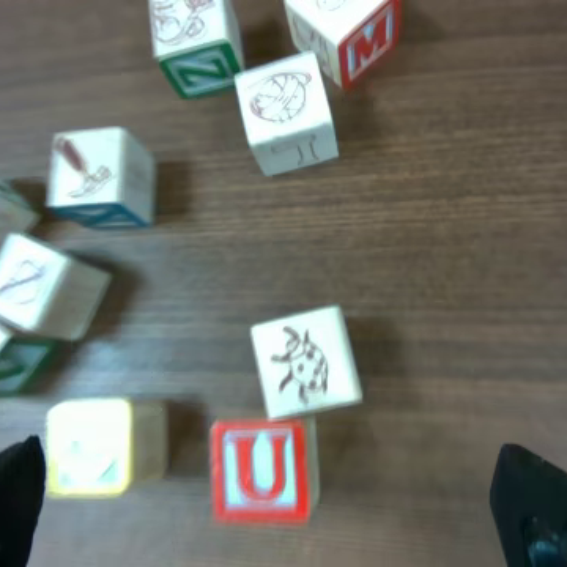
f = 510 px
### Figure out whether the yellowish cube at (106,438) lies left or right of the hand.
left

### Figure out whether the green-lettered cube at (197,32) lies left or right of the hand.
left

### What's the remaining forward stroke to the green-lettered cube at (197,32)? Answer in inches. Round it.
6

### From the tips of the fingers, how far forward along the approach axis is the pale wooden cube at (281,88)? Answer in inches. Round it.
5

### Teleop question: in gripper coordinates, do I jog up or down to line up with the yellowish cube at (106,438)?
down

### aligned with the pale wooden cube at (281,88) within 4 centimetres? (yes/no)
No.

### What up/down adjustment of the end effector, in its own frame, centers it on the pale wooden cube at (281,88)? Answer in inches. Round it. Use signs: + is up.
2

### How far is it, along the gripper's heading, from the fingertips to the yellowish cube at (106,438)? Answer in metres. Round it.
0.06

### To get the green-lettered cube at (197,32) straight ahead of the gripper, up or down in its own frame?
up

